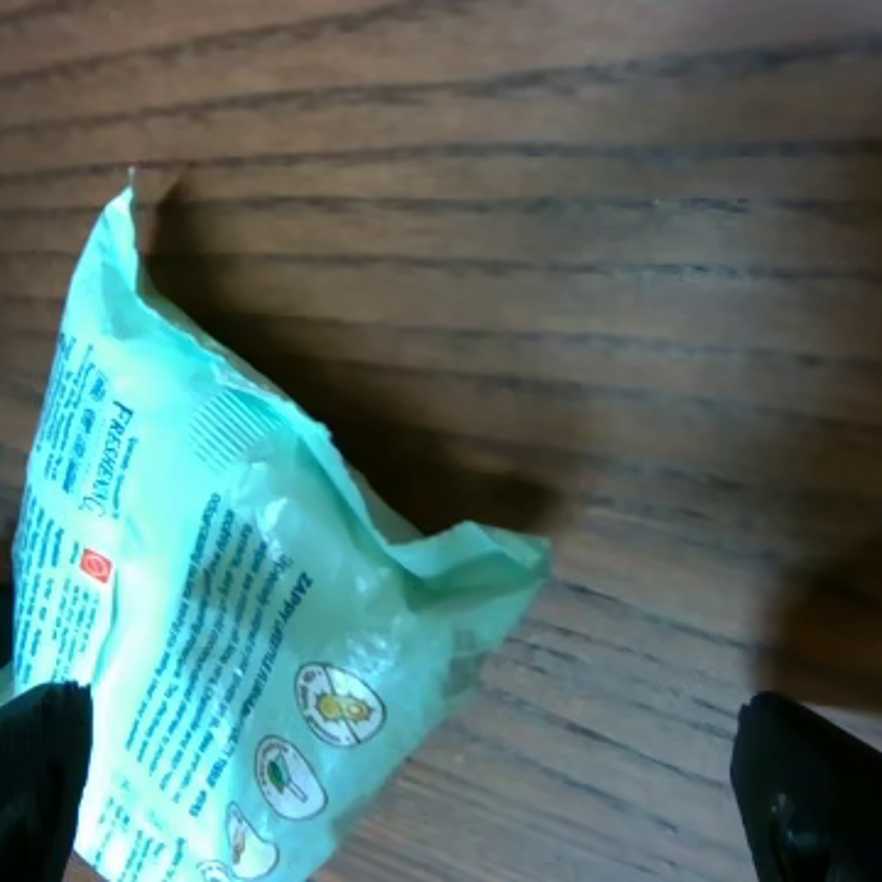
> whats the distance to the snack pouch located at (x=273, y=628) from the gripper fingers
2.7 cm
